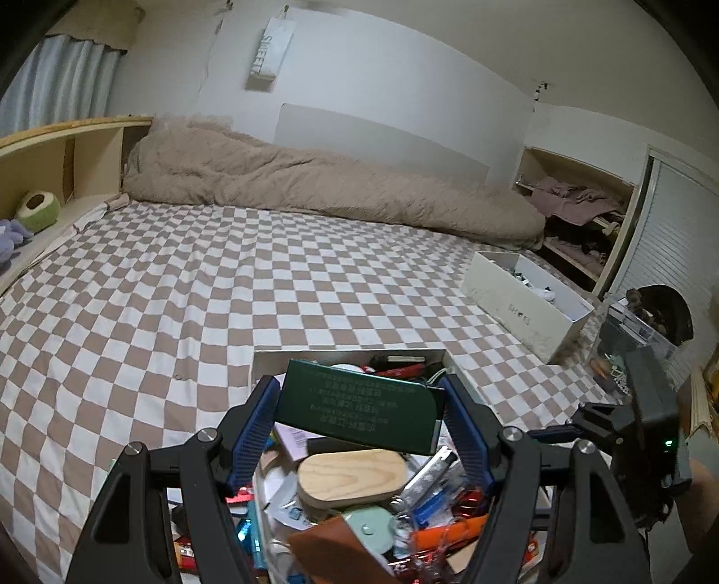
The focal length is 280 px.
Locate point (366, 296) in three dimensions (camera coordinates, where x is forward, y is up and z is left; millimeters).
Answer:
(553, 23, -19)

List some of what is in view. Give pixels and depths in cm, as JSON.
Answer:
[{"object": "oval wooden lid", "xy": [351, 476], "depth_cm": 18.9}, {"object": "beige duvet", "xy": [314, 188], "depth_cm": 92.2}, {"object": "dark green carton", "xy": [360, 412], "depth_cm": 10.3}, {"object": "white open box", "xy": [347, 356], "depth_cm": 33.8}]

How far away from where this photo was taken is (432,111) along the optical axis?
109.1cm

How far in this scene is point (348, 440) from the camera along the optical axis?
0.326 feet

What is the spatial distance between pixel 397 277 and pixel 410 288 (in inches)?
2.00

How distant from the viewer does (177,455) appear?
2.48 inches

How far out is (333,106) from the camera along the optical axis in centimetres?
98.8

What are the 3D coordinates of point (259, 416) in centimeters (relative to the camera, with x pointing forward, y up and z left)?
(8.9, -3.9, 3.5)

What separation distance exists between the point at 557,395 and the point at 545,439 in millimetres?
295

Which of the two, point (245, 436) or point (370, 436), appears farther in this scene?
point (370, 436)

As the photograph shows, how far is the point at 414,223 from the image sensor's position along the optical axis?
104.7 centimetres

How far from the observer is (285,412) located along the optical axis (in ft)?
0.346

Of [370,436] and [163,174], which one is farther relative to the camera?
[163,174]

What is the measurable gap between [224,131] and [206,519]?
1.153 metres

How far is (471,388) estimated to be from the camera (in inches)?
13.07

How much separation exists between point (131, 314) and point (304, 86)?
1.135 metres

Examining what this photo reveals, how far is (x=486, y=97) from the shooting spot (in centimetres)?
107.6

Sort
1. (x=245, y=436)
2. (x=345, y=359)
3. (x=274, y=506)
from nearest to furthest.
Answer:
(x=245, y=436) → (x=274, y=506) → (x=345, y=359)
